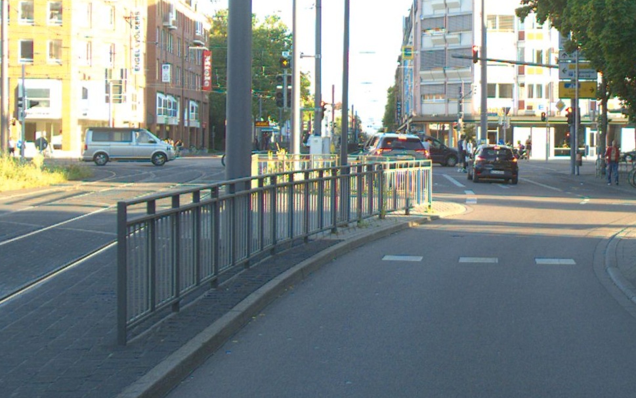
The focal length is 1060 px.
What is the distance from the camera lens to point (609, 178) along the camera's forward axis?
38.9 meters

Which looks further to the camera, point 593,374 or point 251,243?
point 251,243

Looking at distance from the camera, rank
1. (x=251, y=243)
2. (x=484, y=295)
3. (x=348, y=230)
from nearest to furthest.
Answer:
(x=484, y=295) < (x=251, y=243) < (x=348, y=230)

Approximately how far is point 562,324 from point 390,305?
1.78 metres

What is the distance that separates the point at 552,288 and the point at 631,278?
1.11 meters

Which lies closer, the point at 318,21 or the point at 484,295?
the point at 484,295

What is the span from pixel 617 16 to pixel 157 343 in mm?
25713

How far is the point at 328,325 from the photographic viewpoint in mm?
9081

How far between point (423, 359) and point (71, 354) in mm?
2421

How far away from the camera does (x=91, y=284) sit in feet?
36.0

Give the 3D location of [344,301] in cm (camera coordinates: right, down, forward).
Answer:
(26, 94, 1036)

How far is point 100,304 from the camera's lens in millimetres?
9727

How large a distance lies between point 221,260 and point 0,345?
9.13 ft

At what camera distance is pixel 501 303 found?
406 inches

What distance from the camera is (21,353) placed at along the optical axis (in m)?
7.61

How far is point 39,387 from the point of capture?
20.9 ft

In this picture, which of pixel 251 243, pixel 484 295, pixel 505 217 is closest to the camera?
pixel 484 295

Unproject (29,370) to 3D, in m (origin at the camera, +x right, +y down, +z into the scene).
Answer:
(-1.77, 1.00, 6.89)

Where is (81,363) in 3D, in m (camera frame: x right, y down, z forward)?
(-1.49, 0.99, 7.03)

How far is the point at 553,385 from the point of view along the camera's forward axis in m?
6.77

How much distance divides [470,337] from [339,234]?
7.42 m

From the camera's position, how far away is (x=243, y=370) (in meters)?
7.32
